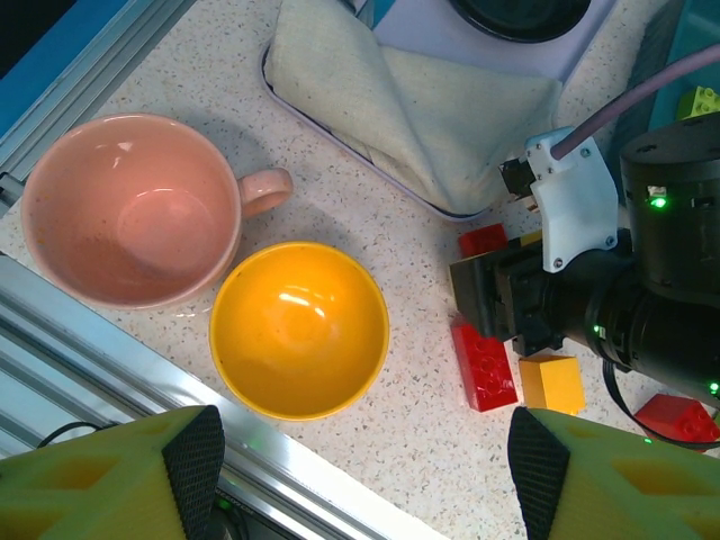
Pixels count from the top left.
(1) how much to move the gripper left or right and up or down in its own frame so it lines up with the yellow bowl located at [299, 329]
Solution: 1.9 in to the left, then 4.3 in down.
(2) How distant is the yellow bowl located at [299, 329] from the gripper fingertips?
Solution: ~9.0 in.
